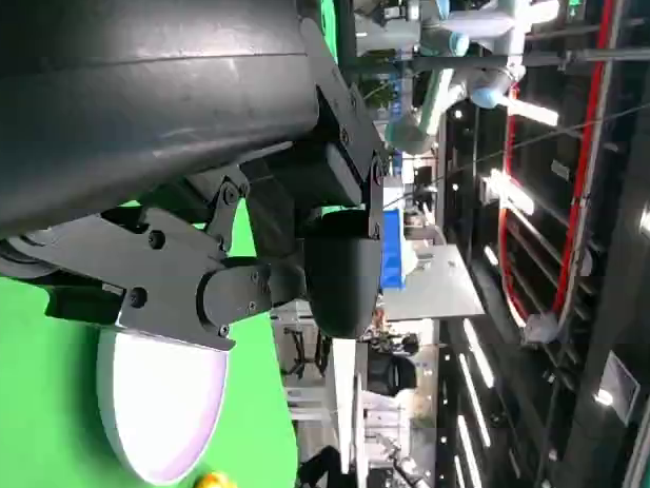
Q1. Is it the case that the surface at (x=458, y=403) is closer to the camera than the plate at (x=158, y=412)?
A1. Nope

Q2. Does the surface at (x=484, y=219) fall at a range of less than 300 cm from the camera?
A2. Nope

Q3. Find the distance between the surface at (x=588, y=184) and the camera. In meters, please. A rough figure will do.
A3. 4.11 m

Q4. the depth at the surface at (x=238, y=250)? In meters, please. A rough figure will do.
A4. 0.57 m

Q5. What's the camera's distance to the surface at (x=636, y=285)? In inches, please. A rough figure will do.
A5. 139 in

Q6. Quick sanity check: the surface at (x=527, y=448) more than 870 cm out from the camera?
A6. Nope

